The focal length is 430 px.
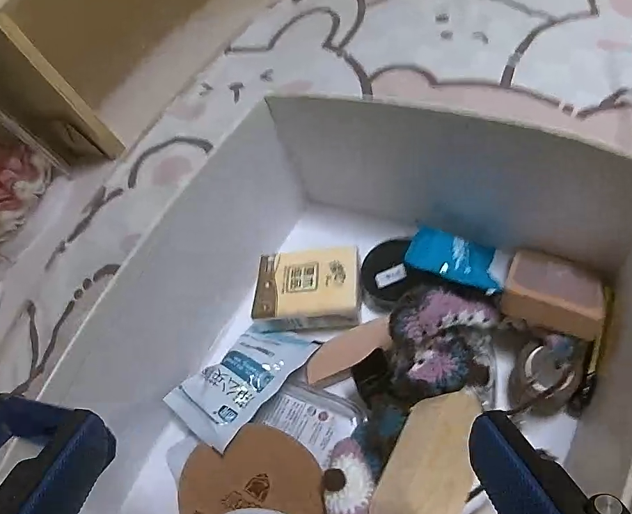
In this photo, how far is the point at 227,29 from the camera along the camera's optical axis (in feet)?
2.017

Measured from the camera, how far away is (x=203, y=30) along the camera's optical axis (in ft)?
2.133

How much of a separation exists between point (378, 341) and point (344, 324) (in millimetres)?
30

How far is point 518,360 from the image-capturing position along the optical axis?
228 mm

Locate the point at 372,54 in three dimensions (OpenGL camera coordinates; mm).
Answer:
(71, 251, -488)

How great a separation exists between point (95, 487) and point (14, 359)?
23.8 cm

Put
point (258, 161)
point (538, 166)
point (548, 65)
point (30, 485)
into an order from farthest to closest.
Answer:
point (548, 65) → point (258, 161) → point (538, 166) → point (30, 485)

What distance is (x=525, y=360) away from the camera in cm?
22.5

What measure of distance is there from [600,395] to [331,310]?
176 mm

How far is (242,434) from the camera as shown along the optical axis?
231mm

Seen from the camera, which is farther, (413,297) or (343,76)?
(343,76)

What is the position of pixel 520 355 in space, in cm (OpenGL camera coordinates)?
(12.2, -5.6, -22.8)

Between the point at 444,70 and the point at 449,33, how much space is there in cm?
8.3

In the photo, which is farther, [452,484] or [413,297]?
[413,297]

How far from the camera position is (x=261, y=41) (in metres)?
0.571

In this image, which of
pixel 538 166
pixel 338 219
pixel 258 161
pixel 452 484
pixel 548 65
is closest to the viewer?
pixel 452 484

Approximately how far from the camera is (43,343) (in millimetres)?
380

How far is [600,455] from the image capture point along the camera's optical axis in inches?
5.76

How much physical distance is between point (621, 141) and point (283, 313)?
1.110 feet

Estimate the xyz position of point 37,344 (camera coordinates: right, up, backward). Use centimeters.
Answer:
(-29.6, -8.9, -38.2)

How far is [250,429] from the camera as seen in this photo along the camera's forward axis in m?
0.231

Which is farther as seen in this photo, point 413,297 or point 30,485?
point 413,297

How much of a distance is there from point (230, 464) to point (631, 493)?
20.7 centimetres
